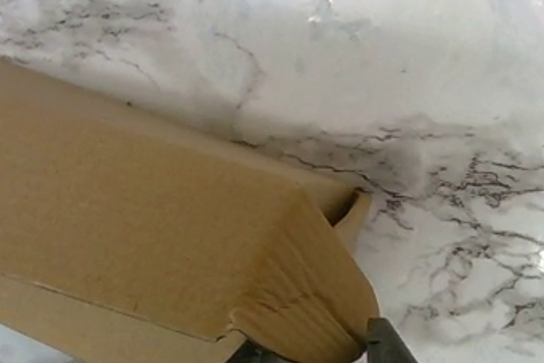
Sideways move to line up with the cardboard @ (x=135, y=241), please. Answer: Something like 4.4 cm left.
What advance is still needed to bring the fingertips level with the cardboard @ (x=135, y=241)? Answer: About 1.5 cm.
